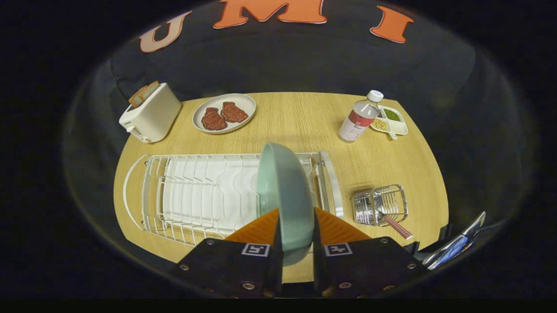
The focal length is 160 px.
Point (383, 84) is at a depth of 0.45 meters.
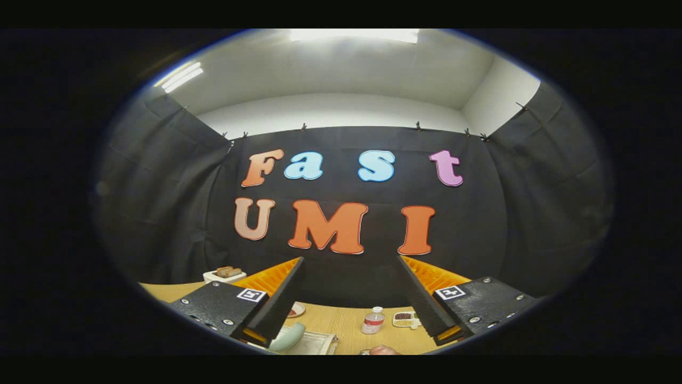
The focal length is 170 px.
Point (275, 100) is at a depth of 1.33 meters.
